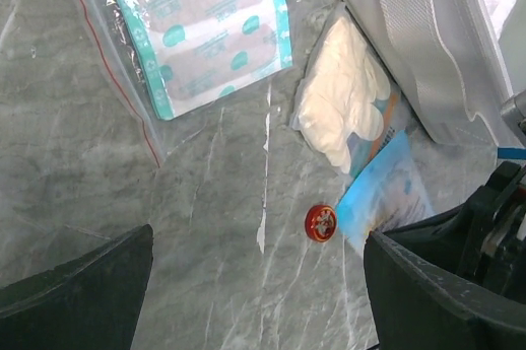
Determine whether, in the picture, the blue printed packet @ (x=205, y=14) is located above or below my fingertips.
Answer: Above
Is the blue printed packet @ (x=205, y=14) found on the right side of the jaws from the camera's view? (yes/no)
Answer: No
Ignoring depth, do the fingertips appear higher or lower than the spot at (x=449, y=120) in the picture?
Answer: Lower
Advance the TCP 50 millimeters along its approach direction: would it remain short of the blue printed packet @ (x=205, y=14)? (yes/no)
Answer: Yes
